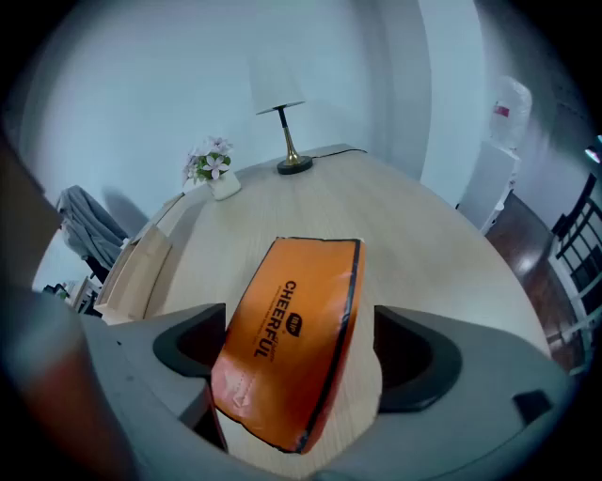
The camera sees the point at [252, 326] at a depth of 9.7 cm.
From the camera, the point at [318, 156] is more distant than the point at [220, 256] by 26.2 cm.
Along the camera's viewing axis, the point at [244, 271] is 19.8 cm out.
